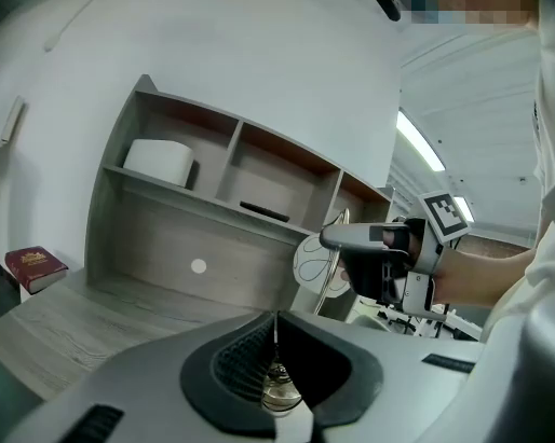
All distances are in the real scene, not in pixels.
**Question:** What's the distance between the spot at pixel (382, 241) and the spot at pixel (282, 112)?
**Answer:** approximately 569 mm

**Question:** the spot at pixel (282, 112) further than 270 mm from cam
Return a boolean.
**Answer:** true

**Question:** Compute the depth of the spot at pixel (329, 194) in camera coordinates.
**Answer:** approximately 488 mm

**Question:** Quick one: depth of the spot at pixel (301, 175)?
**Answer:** approximately 582 mm

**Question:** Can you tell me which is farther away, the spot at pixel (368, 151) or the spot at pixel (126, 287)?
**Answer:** the spot at pixel (368, 151)

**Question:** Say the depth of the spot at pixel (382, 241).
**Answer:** approximately 170 mm

